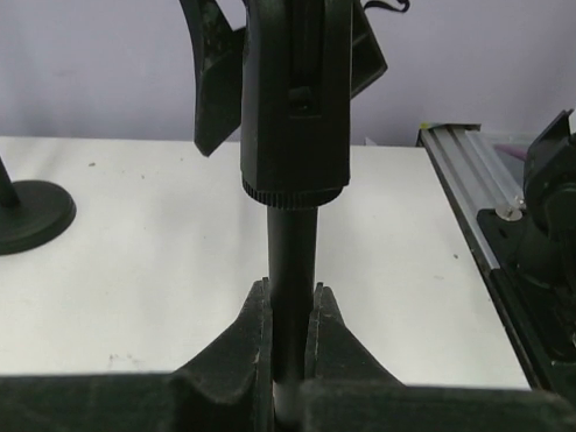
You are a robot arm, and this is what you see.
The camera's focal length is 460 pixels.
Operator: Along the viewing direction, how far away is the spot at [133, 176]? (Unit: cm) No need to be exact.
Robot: Estimated at 56 cm.
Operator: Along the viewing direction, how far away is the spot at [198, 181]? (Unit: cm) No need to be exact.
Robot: Estimated at 55 cm.
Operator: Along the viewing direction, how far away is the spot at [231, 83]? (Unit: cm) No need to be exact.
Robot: Estimated at 32 cm.
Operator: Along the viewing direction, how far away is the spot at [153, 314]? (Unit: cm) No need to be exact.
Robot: Estimated at 39 cm.
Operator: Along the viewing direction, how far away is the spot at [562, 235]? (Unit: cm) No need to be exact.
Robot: Estimated at 36 cm.
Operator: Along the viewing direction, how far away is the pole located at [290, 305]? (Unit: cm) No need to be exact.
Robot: Estimated at 11 cm.
